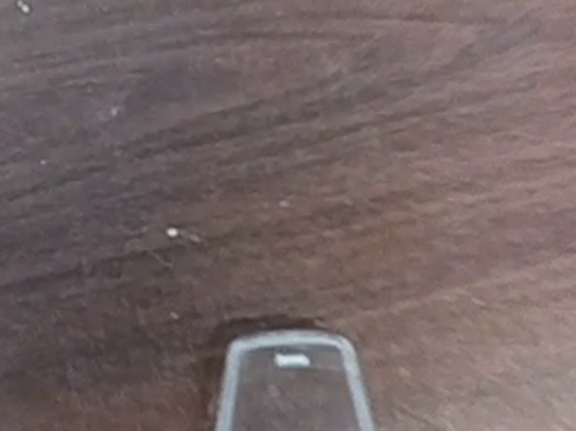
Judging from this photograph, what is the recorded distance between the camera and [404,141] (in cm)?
25.0

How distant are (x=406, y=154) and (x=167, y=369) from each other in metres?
0.108

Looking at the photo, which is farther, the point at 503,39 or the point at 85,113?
the point at 503,39

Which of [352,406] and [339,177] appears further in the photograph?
[339,177]

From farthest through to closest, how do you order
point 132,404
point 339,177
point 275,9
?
1. point 275,9
2. point 339,177
3. point 132,404

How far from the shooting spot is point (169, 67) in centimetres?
25.5

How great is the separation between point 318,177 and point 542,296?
86 millimetres

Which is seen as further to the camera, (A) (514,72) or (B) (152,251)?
(A) (514,72)

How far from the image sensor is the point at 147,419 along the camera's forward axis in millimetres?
214

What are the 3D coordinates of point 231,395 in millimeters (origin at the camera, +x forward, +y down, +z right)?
(218, 55, -17)

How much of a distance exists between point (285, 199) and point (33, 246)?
0.085 m

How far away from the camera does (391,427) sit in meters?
0.217

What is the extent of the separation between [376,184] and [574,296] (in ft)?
0.258

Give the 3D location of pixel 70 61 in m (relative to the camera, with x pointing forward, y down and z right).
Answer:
(0.254, -0.056, -0.080)

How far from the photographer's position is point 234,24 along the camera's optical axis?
0.862ft

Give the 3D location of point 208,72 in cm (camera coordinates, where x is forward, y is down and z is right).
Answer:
(25.5, -5.1, -2.9)

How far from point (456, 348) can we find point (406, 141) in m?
0.074

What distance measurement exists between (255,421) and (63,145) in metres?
0.114

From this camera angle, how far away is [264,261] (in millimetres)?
233

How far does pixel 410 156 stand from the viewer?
248mm

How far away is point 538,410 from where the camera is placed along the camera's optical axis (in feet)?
0.724

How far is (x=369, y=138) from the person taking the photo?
250mm

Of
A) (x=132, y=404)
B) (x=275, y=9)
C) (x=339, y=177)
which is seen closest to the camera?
(x=132, y=404)
